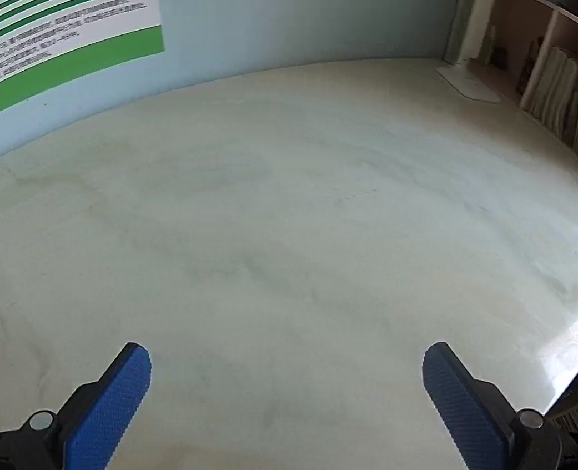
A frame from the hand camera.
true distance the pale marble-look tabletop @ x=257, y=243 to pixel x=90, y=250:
7.0 inches
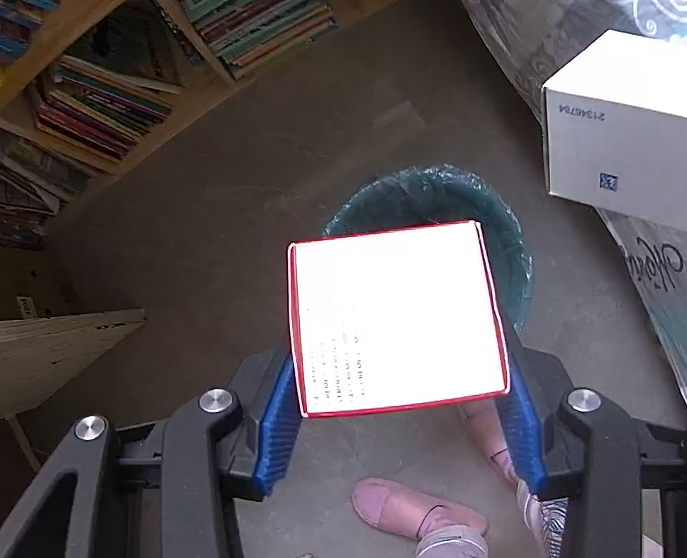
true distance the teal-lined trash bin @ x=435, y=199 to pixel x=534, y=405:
18.1 inches
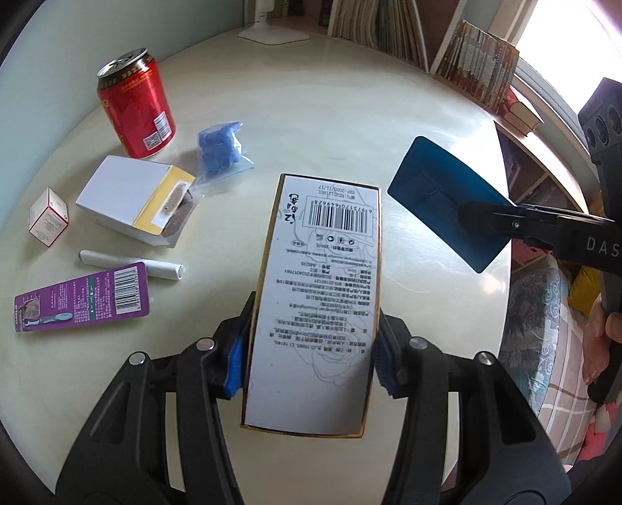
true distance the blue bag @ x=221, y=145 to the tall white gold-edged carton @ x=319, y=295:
6.8 inches
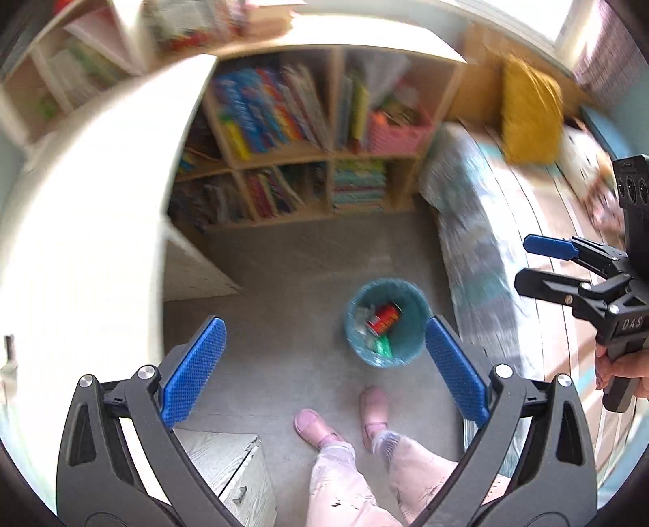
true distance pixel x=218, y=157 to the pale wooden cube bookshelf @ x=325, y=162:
13.5 inches
